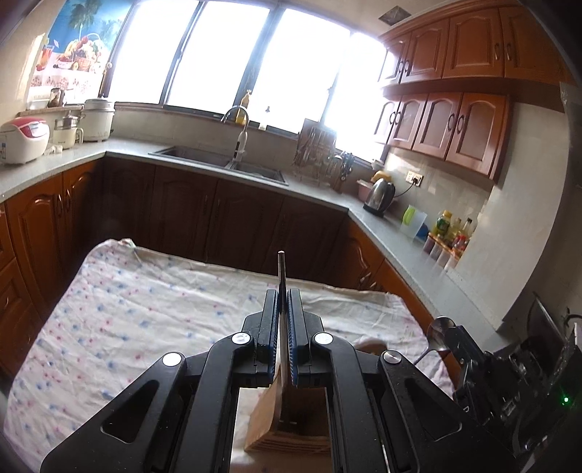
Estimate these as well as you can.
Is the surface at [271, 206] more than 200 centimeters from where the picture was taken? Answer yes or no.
No.
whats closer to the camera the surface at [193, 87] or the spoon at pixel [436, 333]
The spoon at pixel [436, 333].
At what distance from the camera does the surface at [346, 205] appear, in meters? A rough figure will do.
About 1.23 meters.
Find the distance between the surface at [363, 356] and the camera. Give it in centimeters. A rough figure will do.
About 7 centimeters.
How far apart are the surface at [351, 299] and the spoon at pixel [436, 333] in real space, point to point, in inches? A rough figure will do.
About 14 inches.
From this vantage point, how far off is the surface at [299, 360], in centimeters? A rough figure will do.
About 7 centimeters.
